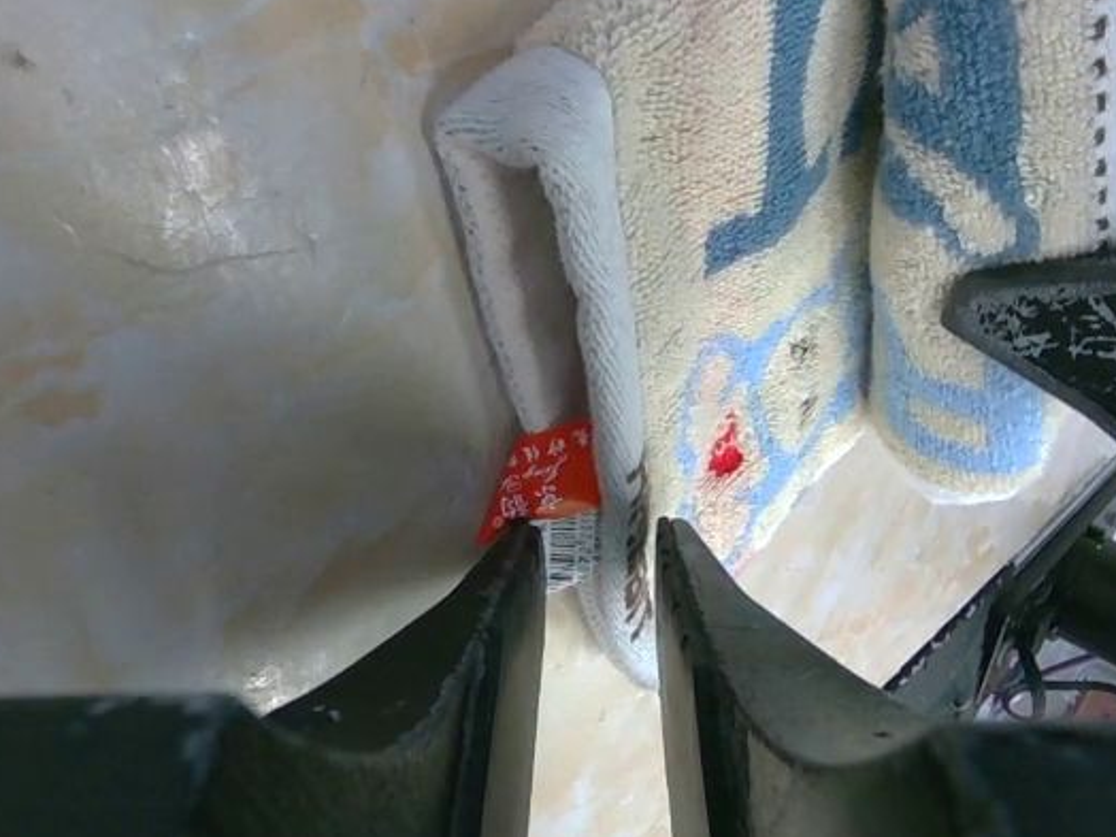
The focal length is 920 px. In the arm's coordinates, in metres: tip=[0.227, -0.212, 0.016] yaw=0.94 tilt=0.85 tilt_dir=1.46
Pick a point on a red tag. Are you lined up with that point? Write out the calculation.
Red tag: at (546, 488)
Going straight down, the gripper lands at: (596, 542)
Gap right in the image ~ -0.009 m
Gap up in the image ~ 0.014 m
Image right, in the arm's axes = (cos(yaw), sin(yaw)) = (cos(0.94), sin(0.94)) = (0.590, 0.808)
Image up, in the arm's axes = (-sin(yaw), cos(yaw)) = (-0.808, 0.590)
Move = gap right * image right + gap up * image up = -0.009 * (0.590, 0.808) + 0.014 * (-0.808, 0.590) = (-0.017, 0.001) m
Target = tip + move = (0.227, -0.212) + (-0.017, 0.001) = (0.210, -0.211) m
Length of the move = sqrt((-0.017)**2 + 0.001**2) = 0.017 m
Lined up (within 0.02 m)? 0.017 < 0.02, so yes
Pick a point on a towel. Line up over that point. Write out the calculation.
Towel: at (1048, 7)
Going straight down, the gripper lands at: (596, 542)
Gap right in the image ~ 0.045 m
Gap up in the image ~ 0.080 m
Image right, in the arm's axes = (cos(yaw), sin(yaw)) = (cos(0.94), sin(0.94)) = (0.590, 0.808)
Image up, in the arm's axes = (-sin(yaw), cos(yaw)) = (-0.808, 0.590)
Move = gap right * image right + gap up * image up = 0.045 * (0.590, 0.808) + 0.080 * (-0.808, 0.590) = (-0.038, 0.084) m
Target = tip + move = (0.227, -0.212) + (-0.038, 0.084) = (0.189, -0.128) m
Length of the move = sqrt((-0.038)**2 + 0.084**2) = 0.092 m
Lined up already (within 0.02 m)? 0.092 >= 0.02, so no
